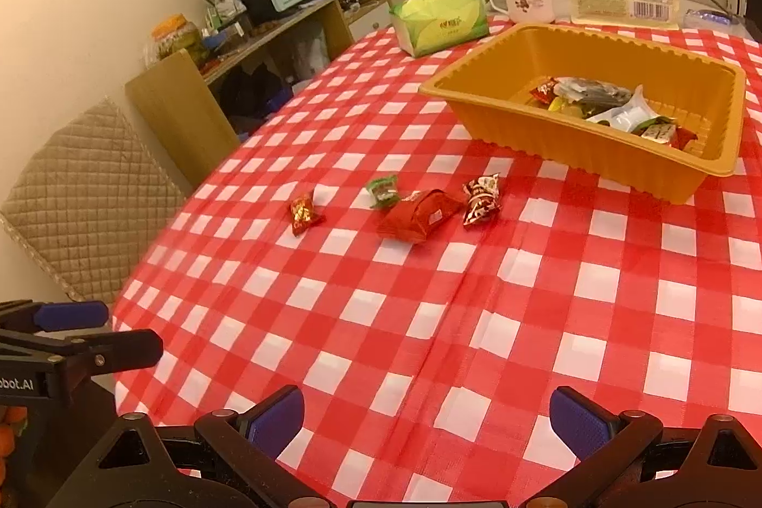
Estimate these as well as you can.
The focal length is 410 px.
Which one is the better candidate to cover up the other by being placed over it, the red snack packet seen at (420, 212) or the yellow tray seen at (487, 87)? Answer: the yellow tray
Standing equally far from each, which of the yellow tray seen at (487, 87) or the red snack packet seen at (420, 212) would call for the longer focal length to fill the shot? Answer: the red snack packet
